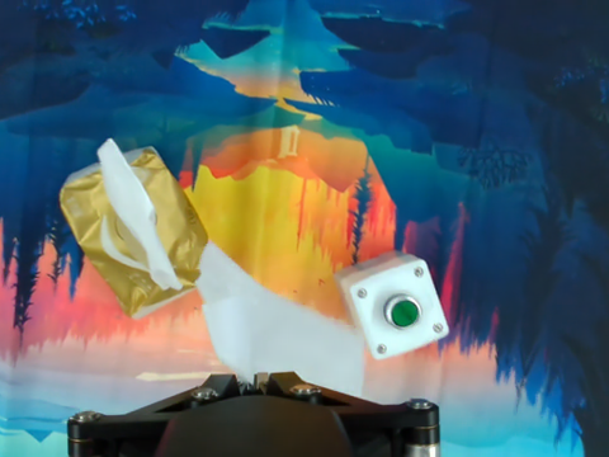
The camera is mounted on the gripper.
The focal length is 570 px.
Query: If the shiny golden tissue packet at (84,201) had to go to where the green button at (406,310) is, what would the move be in the camera's left/right, up/down and forward/back directions? Report lengths in millimeters. Positive means left and up and forward. Answer in JSON.
Result: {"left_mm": -272, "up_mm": -92, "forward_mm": -6}
Query: Image-space vertical direction needed to move the shiny golden tissue packet onto the small white box at (386,286): up or down? Answer in JSON.
Result: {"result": "down"}
Query: Hey, can you tell me if the small white box at (386,286) is wider than 40 millimeters? Answer in JSON.
Result: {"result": true}
Query: To end up at the small white box at (386,286), should the shiny golden tissue packet be nudged left or right? Answer in JSON.
Result: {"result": "right"}
